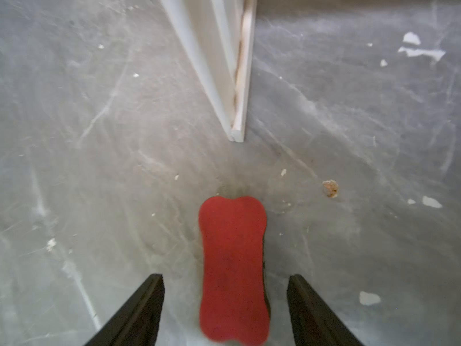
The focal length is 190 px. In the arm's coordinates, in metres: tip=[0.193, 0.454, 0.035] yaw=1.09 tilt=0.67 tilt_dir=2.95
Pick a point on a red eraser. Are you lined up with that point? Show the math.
Red eraser: pixel (231, 234)
Spot straight below the gripper: (227, 278)
Error right in the picture ~ 0.001 m
Error up in the picture ~ 0.021 m
Picture right, in the arm's axes = (cos(yaw), sin(yaw)) = (cos(1.09), sin(1.09)) = (0.462, 0.887)
Picture up, in the arm's axes = (-sin(yaw), cos(yaw)) = (-0.887, 0.462)
Move = error right * picture right + error up * picture up = 0.001 * (0.462, 0.887) + 0.021 * (-0.887, 0.462) = (-0.018, 0.011) m
Target = tip + move = (0.193, 0.454) + (-0.018, 0.011) = (0.175, 0.465) m
Length of the move = sqrt((-0.018)**2 + 0.011**2) = 0.021 m
Lined up (within 0.02 m)? 0.021 >= 0.02, so no
